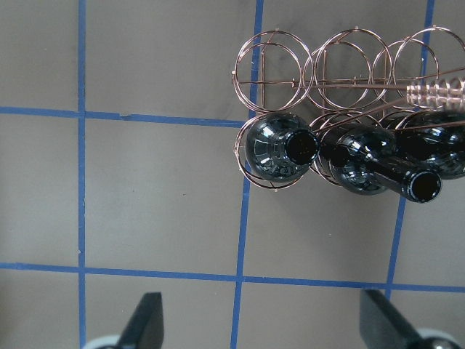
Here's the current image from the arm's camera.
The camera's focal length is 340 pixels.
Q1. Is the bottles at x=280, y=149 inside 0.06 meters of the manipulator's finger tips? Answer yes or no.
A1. no

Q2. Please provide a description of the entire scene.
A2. A copper-coloured wire rack holding dark glass bottles stands at the upper right of a plain grey surface. Blue lines cross the surface in a grid pattern. Dark, blurred parts of what appears to be a gripper are visible along the bottom edge.

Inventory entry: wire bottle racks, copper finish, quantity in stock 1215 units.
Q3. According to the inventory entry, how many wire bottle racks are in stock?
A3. There are 1215 units in stock.

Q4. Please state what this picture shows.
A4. The picture shows dark bottles held in a copper-coloured wire rack on a grey surface marked with blue lines.

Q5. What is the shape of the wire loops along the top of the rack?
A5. Round, like rings.

